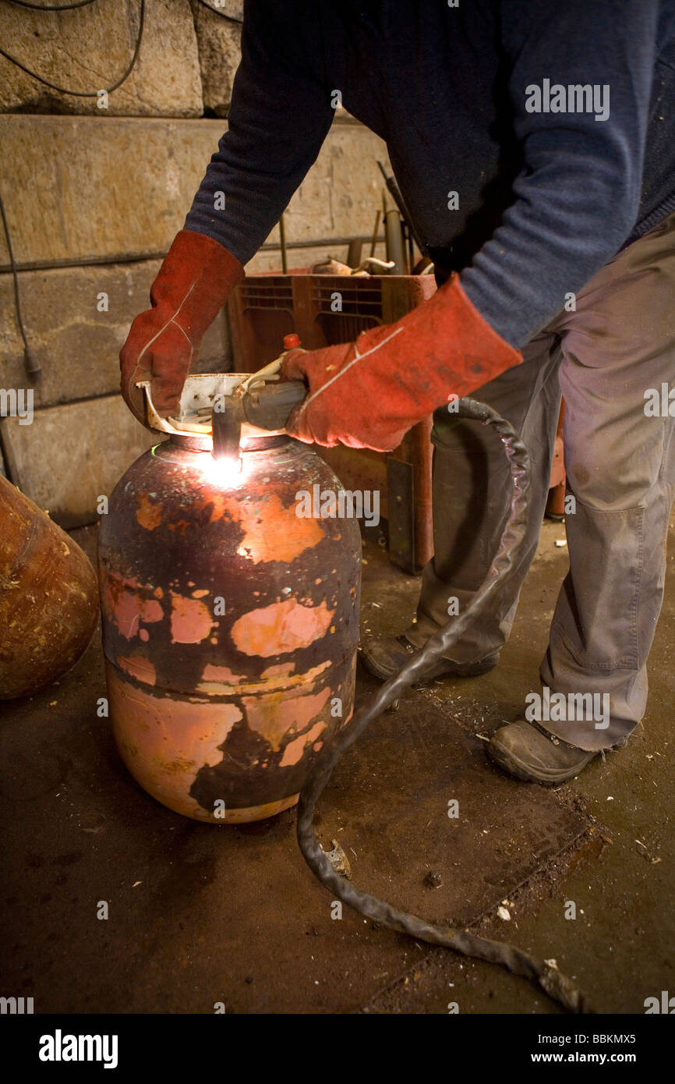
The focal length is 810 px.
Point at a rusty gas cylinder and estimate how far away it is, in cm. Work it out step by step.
Position in the image: (225, 621)
Endpoints: (209, 380), (228, 820)
Apparent size = sqrt((228 - 209)**2 + (820 - 380)**2) = 440 px
Actual size ~ 51.1 cm
Depth = focal length * actual size / apparent size = 810 * 51.1 / 440 = 94.1 cm
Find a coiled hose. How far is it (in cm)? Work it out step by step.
Position in the image: (388, 697)
Endpoints: (422, 940), (470, 402)
Apparent size = sqrt((470 - 422)**2 + (940 - 402)**2) = 540 px
Actual size ~ 59.5 cm
Depth = focal length * actual size / apparent size = 810 * 59.5 / 540 = 89.2 cm
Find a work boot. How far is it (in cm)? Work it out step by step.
Position in the image: (401, 653)
Endpoints: (360, 653), (495, 666)
Apparent size = sqrt((495 - 360)**2 + (666 - 653)**2) = 136 px
Actual size ~ 23.6 cm
Depth = focal length * actual size / apparent size = 810 * 23.6 / 136 = 140.6 cm
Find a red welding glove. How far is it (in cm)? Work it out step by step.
Position in the image: (396, 374)
Endpoints: (288, 424), (491, 328)
Apparent size = sqrt((491 - 288)**2 + (424 - 328)**2) = 225 px
Actual size ~ 23.2 cm
Depth = focal length * actual size / apparent size = 810 * 23.2 / 225 = 83.5 cm
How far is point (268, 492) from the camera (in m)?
0.93
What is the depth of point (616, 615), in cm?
109.9
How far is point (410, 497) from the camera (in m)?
1.71
